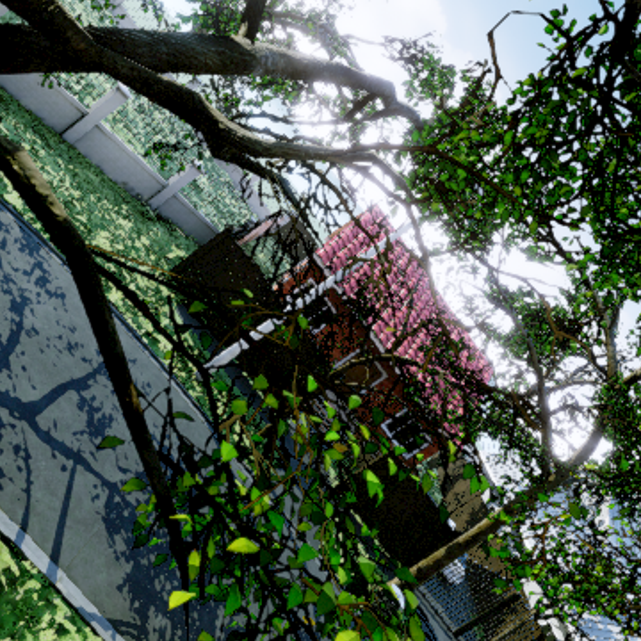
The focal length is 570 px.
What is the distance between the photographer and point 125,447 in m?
11.3

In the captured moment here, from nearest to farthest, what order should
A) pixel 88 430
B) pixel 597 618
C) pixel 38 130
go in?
1. pixel 88 430
2. pixel 38 130
3. pixel 597 618

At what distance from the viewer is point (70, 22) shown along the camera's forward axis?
9.94 feet

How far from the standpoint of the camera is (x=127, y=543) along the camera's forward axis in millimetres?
9710

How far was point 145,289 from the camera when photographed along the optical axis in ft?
54.3

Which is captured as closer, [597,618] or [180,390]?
[180,390]

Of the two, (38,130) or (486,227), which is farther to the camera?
(38,130)

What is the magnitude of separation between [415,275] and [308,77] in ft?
76.6

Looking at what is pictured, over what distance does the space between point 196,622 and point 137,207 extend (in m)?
14.3

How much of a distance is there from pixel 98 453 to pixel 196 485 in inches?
326

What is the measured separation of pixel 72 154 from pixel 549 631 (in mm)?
26696

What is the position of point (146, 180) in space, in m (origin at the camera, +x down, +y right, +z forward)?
(-4.99, -6.09, 20.43)

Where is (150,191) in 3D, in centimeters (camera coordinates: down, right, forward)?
(-469, -607, 2078)

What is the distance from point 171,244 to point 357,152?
17.9 m

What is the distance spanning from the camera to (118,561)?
9298 millimetres

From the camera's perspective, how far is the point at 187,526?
12.8 ft

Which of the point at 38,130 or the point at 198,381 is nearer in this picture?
the point at 198,381

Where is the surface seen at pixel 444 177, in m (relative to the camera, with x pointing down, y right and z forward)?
(-1.74, 1.51, 6.77)

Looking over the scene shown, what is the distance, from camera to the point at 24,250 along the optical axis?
12.5 m

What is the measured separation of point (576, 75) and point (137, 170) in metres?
18.2

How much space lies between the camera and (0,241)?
1197cm

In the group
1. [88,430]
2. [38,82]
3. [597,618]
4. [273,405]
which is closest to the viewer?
[273,405]

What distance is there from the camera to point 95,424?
430 inches
